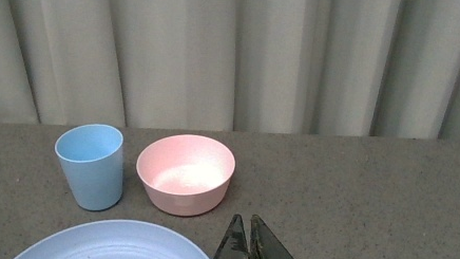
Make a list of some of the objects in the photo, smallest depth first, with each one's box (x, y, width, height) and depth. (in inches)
light blue cup: [55, 124, 68, 86], 20.5 in
pink bowl: [136, 134, 99, 83], 22.0 in

